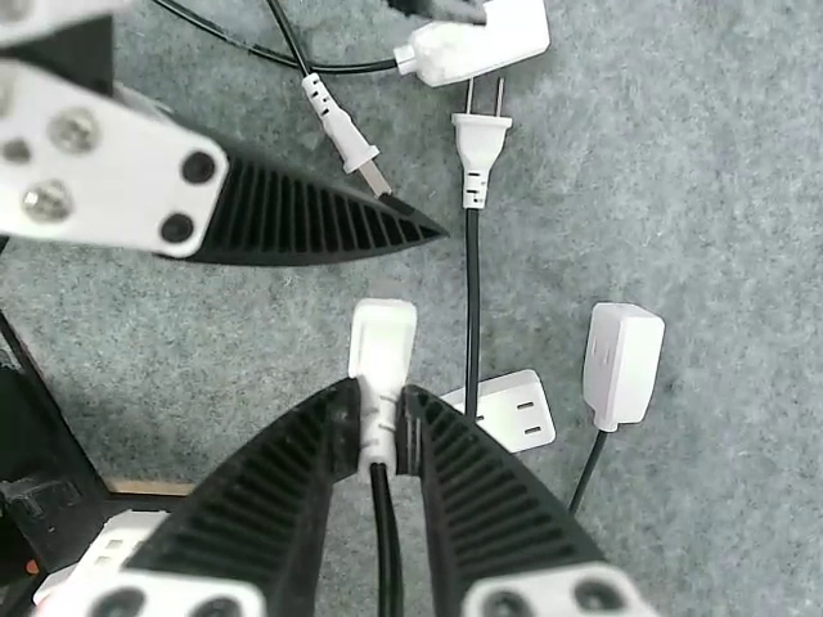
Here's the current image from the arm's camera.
(1) Is the plug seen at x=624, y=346 farther from the camera or closer to it than the white connector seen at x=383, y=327?
Solution: Farther.
(2) Answer right or left: where is the plug relative to the white connector in the photo?
Solution: Right.
(3) Does the plug have a width larger than 20 mm? Reply YES or NO.
Solution: YES.
